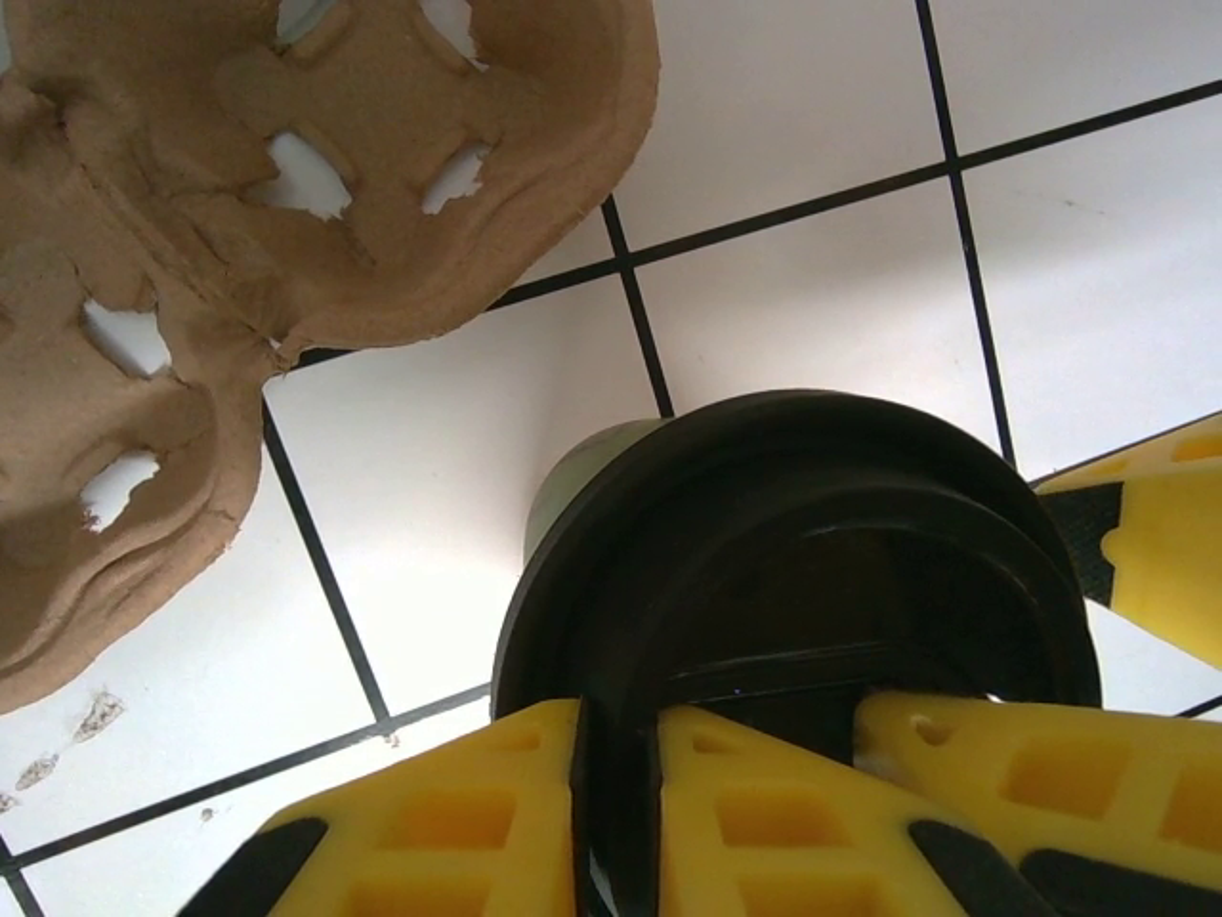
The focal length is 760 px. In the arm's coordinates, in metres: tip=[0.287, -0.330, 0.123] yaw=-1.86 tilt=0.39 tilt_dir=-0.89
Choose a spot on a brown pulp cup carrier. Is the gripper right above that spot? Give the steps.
Brown pulp cup carrier: pixel (142, 106)
Going straight down, the gripper lands at: (618, 738)
Error right in the picture ≈ -0.076 m
Error up in the picture ≈ 0.096 m
Picture right, in the arm's axes = (cos(yaw), sin(yaw)) = (cos(-1.86), sin(-1.86)) = (-0.285, -0.958)
Picture up, in the arm's axes = (-sin(yaw), cos(yaw)) = (0.958, -0.285)
Move = error right × picture right + error up × picture up = -0.076 × (-0.285, -0.958) + 0.096 × (0.958, -0.285) = (0.114, 0.045) m
New position = tip + move = (0.287, -0.330) + (0.114, 0.045) = (0.401, -0.285) m
Distance to move = √(0.114² + 0.045²) = 0.123 m
Lined up (within 0.02 m)? 0.123 ≥ 0.02, so no
